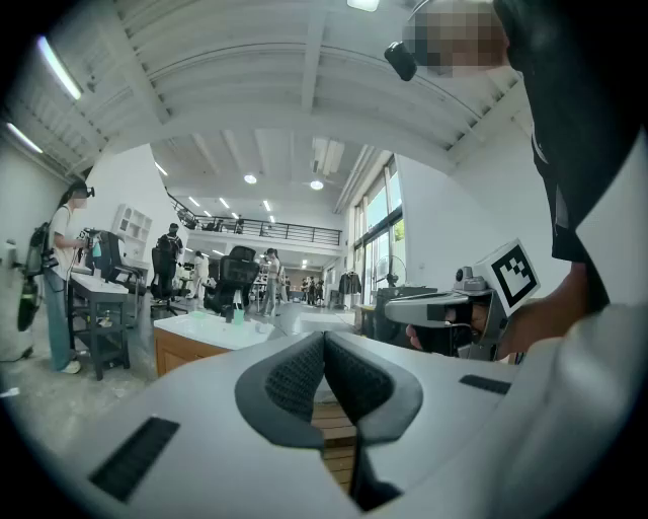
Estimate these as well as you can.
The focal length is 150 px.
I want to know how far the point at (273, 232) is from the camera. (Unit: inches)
291
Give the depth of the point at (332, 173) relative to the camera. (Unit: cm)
605
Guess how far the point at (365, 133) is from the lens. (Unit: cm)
147
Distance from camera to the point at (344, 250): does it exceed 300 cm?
yes
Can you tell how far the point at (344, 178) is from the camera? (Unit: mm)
6180
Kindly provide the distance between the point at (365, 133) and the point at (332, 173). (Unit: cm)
506
